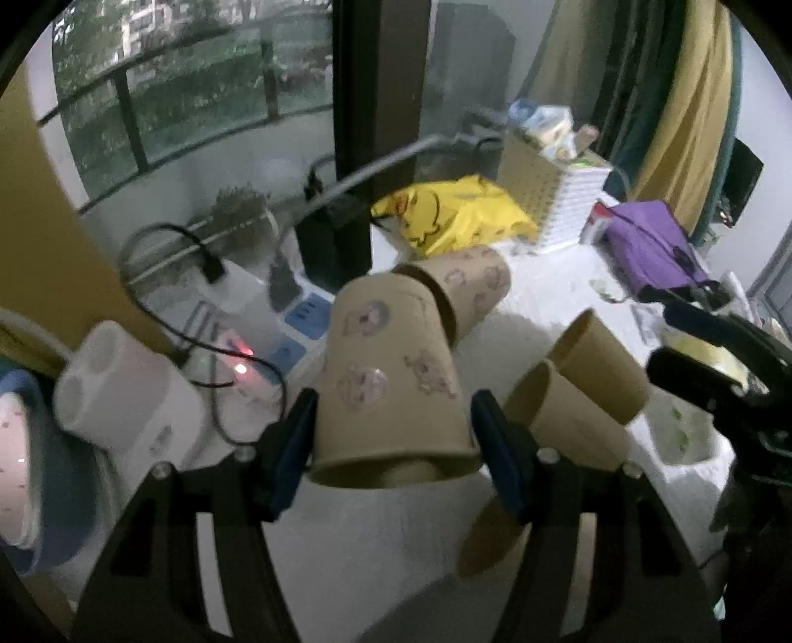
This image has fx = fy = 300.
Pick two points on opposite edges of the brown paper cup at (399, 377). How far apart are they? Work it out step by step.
Actual size ≈ 5.0 cm
Endpoints: (319, 391), (454, 369)
Apparent size = √((454 - 319)² + (391 - 369)²) = 137 px
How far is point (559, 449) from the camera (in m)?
0.132
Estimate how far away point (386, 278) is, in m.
0.135
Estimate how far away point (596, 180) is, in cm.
24.6
